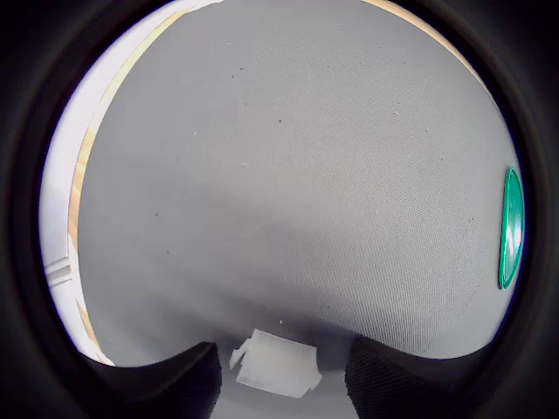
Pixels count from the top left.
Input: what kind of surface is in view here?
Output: a flat grey surface with a fine texture
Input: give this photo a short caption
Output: gripper view over a grey surface
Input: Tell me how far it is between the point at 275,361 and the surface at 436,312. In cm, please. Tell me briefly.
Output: Best guess: 6.9cm.
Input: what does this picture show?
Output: a round fisheye view of a mostly bare grey surface, with a small white piece near the dark gripper fingers at the bottom and a shiny green object at the right edge.
